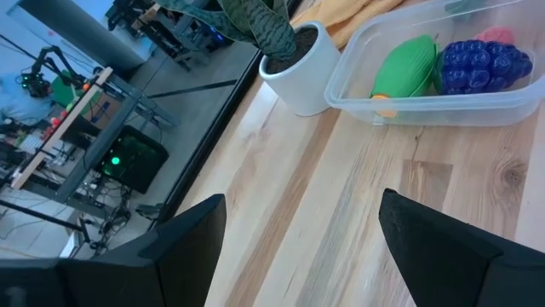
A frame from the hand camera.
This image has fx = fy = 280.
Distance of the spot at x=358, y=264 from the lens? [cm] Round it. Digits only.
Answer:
23
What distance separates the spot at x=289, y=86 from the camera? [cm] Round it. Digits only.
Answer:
32
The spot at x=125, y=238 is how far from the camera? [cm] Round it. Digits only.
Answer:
244
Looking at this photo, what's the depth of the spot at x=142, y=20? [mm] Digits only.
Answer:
3244
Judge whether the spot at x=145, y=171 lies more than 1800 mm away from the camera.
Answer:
yes
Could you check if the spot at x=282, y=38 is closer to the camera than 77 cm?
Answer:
yes
